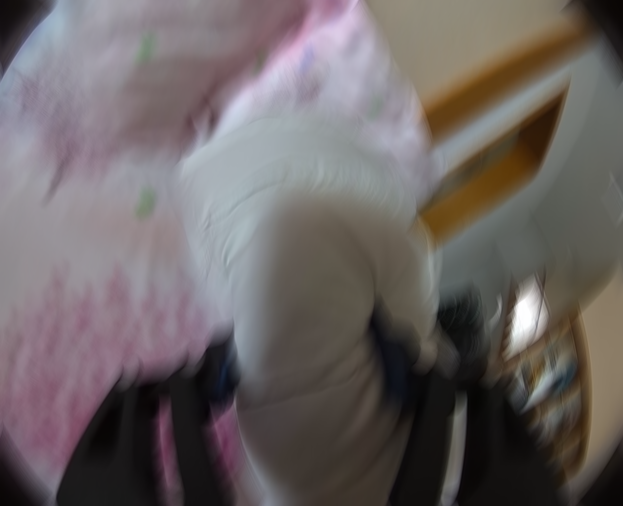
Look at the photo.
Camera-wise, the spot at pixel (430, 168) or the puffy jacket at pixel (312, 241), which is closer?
The puffy jacket at pixel (312, 241).
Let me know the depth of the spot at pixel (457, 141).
66.5 centimeters.
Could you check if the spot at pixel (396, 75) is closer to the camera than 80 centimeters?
Yep.
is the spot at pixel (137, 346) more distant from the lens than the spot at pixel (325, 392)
Yep.
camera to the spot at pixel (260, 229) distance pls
9.4 centimeters.
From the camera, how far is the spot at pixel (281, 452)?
6.6 centimeters.
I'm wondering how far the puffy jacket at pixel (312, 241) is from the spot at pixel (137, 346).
16.1 centimeters.
